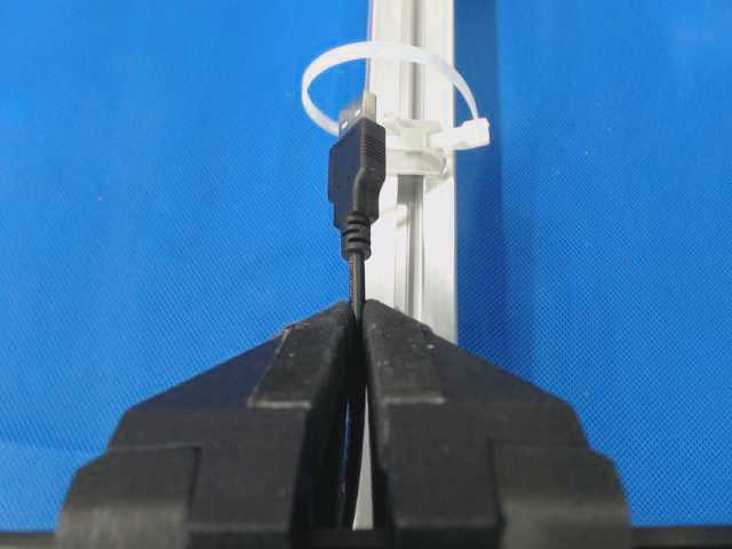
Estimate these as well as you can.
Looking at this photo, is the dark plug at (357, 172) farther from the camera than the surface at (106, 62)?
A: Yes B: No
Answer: B
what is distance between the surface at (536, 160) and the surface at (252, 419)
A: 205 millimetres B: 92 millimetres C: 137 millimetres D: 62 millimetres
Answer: A
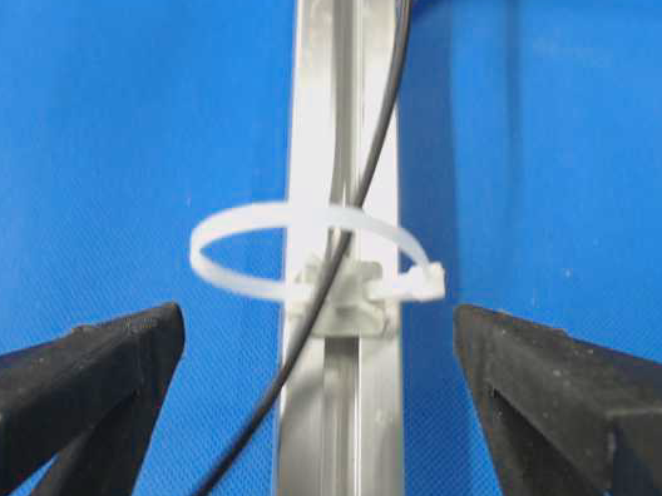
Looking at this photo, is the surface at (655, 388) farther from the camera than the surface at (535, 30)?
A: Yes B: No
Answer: B
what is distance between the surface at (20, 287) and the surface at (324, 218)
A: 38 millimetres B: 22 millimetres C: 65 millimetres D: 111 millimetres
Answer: D
